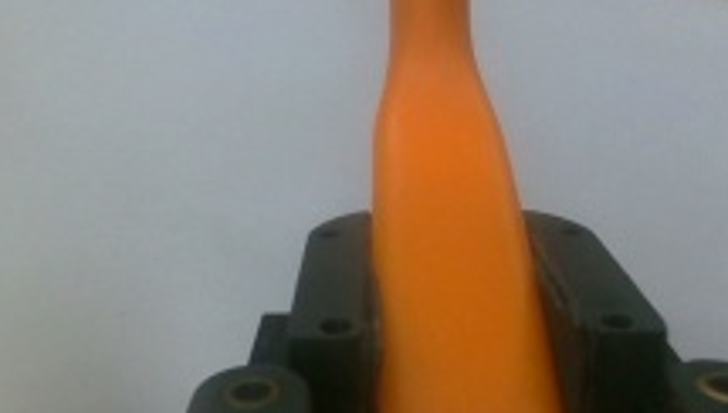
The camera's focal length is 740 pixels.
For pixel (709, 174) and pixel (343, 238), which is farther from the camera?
Pixel (709, 174)
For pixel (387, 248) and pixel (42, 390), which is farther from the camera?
Pixel (42, 390)
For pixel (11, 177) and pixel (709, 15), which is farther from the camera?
Pixel (709, 15)
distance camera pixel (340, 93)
29.1 centimetres
